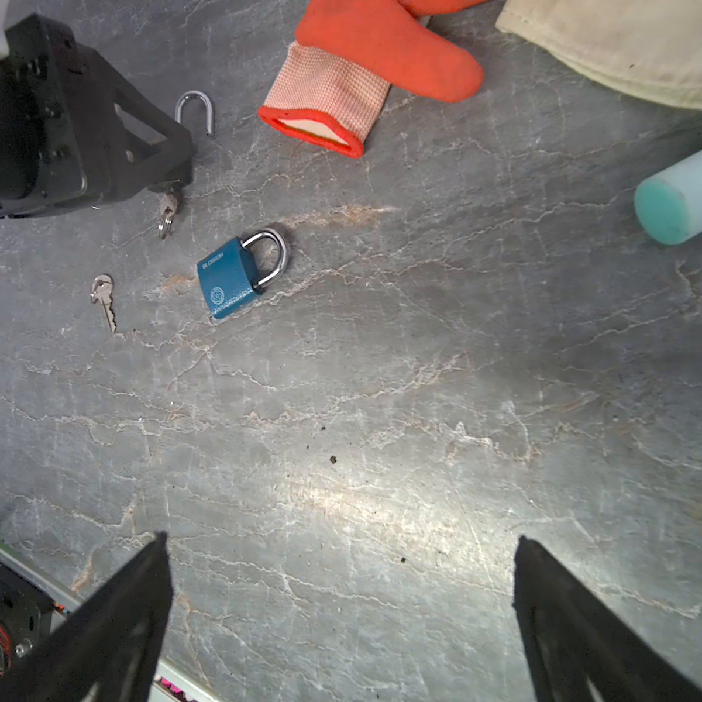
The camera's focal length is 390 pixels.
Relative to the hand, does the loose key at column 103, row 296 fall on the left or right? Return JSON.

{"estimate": "left"}

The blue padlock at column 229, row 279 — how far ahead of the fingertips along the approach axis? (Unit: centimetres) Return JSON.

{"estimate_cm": 16.8}

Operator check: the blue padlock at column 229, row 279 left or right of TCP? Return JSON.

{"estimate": "left"}

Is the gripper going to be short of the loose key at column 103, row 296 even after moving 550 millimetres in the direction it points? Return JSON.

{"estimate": false}

